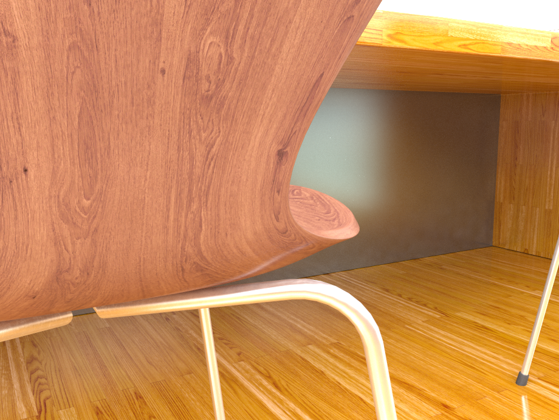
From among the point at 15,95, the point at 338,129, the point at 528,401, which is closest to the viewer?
the point at 15,95

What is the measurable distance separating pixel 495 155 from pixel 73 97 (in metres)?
1.97

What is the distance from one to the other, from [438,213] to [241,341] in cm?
99

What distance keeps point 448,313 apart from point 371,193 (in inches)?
19.9

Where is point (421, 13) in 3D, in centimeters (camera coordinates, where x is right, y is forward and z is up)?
(236, 893, 326)

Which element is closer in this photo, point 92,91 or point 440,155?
point 92,91

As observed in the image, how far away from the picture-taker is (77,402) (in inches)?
35.1

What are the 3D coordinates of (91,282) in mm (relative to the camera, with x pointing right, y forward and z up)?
(-86, 244, -33)

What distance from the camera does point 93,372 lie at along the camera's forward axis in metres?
1.00

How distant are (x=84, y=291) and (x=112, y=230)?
1.3 inches

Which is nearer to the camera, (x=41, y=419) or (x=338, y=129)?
(x=41, y=419)

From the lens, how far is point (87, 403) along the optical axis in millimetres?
889

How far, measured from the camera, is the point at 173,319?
4.16 ft

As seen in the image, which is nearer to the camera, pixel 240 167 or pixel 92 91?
pixel 92 91

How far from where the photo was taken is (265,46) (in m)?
0.25

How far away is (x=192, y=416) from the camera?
850mm

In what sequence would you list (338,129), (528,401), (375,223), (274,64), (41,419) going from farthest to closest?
(375,223)
(338,129)
(528,401)
(41,419)
(274,64)

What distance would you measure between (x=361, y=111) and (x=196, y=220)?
4.74 feet

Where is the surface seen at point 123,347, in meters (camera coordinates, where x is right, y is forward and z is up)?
(-0.32, 1.11, -0.28)

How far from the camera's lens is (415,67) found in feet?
3.35

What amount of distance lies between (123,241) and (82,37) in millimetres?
88

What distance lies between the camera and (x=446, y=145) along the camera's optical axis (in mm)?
1839

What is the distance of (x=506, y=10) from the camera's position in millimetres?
9933
